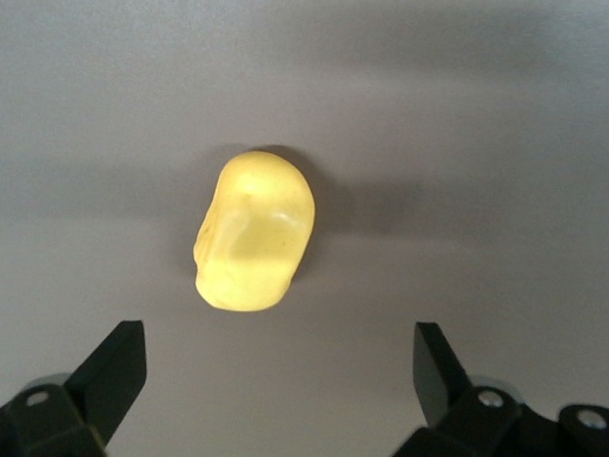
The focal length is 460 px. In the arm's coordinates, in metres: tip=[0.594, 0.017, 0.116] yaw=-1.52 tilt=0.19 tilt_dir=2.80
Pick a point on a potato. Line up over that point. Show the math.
Potato: at (255, 233)
Spot straight below the gripper: (298, 267)
Offset right in the image ~ -0.019 m
Offset up in the image ~ 0.022 m
Image right, in the arm's axes = (cos(yaw), sin(yaw)) = (cos(-1.52), sin(-1.52)) = (0.051, -0.999)
Image up, in the arm's axes = (-sin(yaw), cos(yaw)) = (0.999, 0.051)
Move = offset right * image right + offset up * image up = -0.019 * (0.051, -0.999) + 0.022 * (0.999, 0.051) = (0.021, 0.020) m
Goal = tip + move = (0.594, 0.017) + (0.021, 0.020) = (0.615, 0.037) m
Length of the move = sqrt(0.021**2 + 0.020**2) = 0.029 m
Lined up before moving (within 0.02 m)? 0.029 >= 0.02, so no
